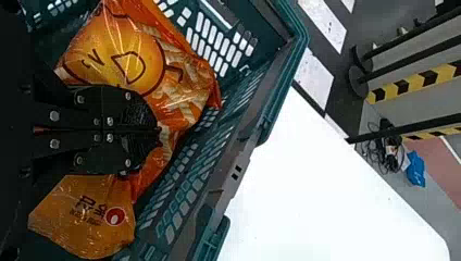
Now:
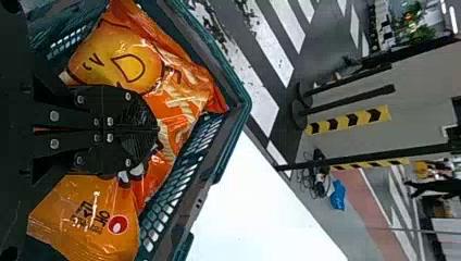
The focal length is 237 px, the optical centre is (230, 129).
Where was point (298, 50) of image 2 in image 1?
[349, 9]
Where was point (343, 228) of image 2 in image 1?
[425, 206]
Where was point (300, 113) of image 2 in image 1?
[359, 80]
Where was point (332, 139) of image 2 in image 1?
[402, 105]
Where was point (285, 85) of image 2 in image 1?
[338, 51]
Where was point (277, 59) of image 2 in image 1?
[326, 22]
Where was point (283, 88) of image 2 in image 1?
[336, 55]
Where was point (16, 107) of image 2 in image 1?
on the gripper
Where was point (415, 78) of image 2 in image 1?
out of view
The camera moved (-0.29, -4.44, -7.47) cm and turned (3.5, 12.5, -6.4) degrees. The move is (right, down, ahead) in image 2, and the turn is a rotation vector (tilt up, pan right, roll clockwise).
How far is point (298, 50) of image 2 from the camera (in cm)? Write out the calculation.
In image 1: (349, 9)
Lens distortion: small
With the camera's turn undone = (349, 9) rotated by (-3.5, -12.5, 6.4) degrees = (298, 45)
Shift in y = 45 − 50 = -5 px, too small to triangulate
Depth ≈ 294.0 cm
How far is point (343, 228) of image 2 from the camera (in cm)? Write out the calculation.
In image 1: (425, 206)
Lens distortion: small
With the camera's turn undone = (425, 206) rotated by (-3.5, -12.5, 6.4) degrees = (345, 227)
Shift in x = 345 − 343 = 2 px, too small to triangulate
Depth ≈ 282.9 cm
